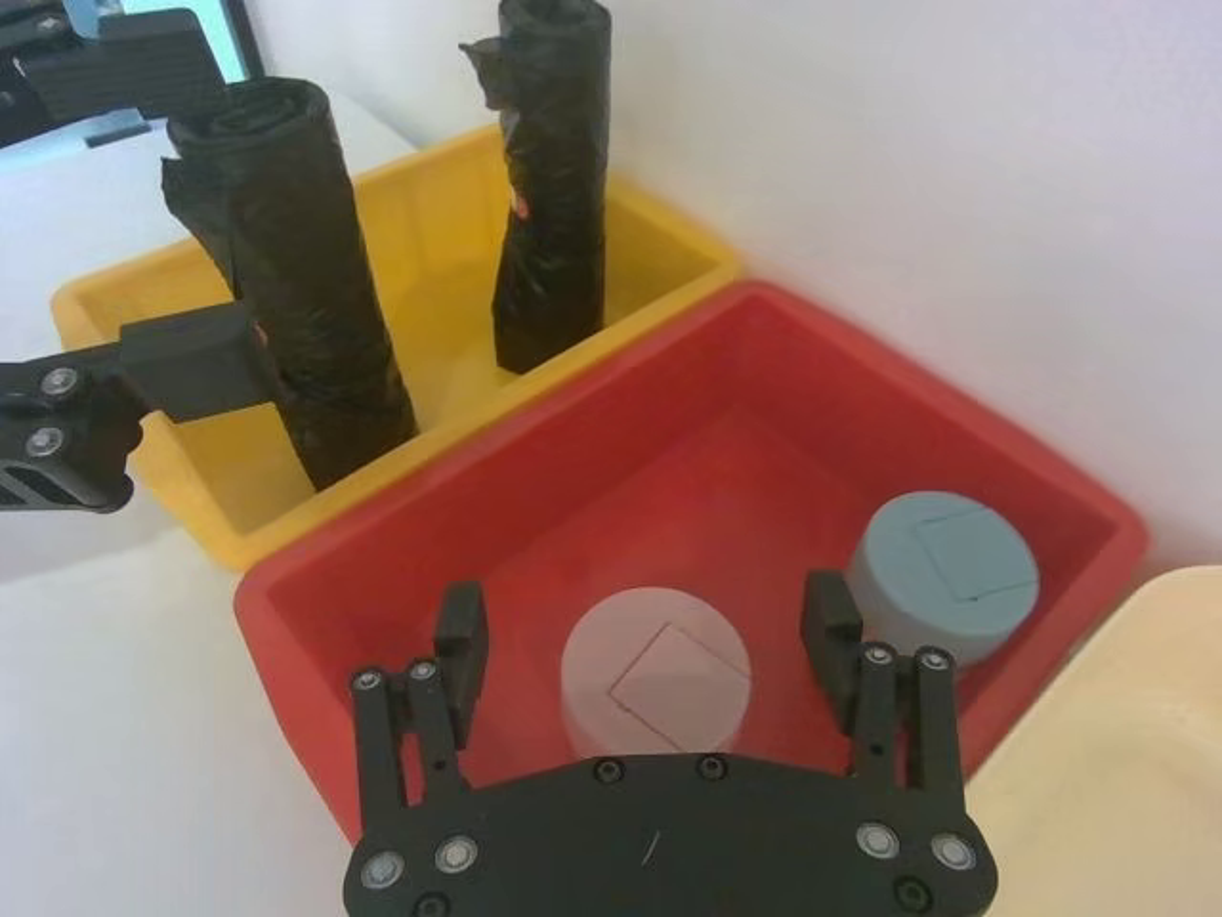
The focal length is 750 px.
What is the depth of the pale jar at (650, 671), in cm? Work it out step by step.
Actual span ~ 4.8 cm
Edge pixels: (563, 674), (750, 668)
Apparent span = sqrt((750 - 563)**2 + (674 - 668)**2) = 187 px
Depth = focal length * actual span / apparent span = 750 * 4.8 / 187 = 19.3 cm
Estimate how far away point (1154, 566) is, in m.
0.26
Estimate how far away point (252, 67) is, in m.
0.72
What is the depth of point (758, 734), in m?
0.26
